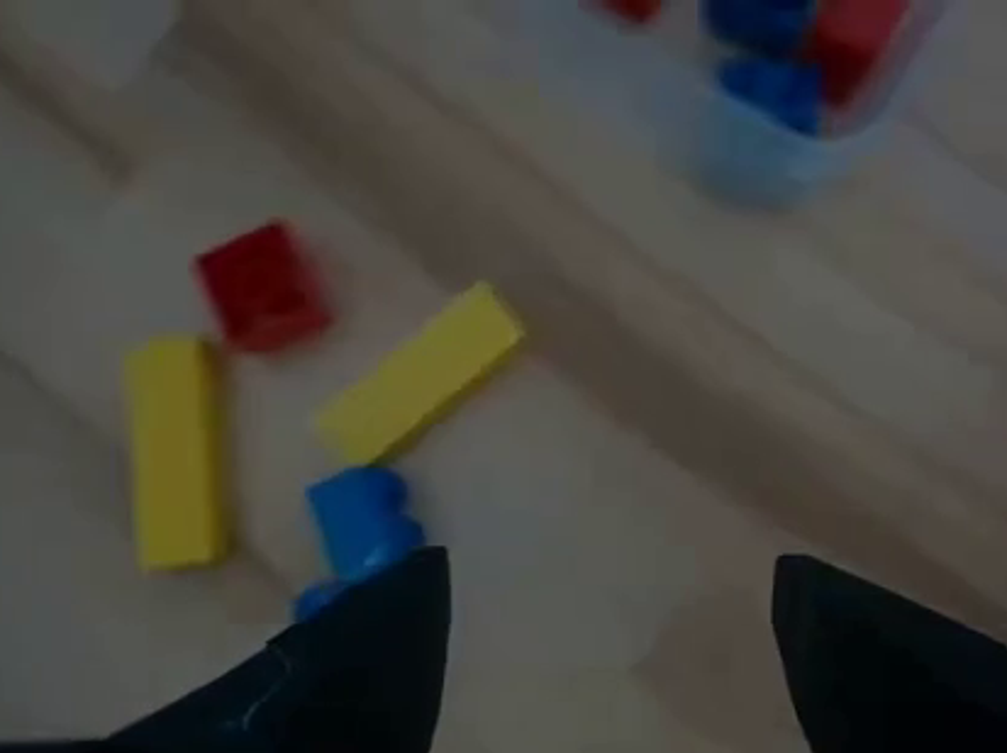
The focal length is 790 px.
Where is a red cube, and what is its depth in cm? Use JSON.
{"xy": [266, 283], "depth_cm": 25.0}
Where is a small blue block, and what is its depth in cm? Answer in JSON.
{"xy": [357, 510], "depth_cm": 23.3}
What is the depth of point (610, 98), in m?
0.274
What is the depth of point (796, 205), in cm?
26.8
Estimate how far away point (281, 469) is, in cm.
26.7
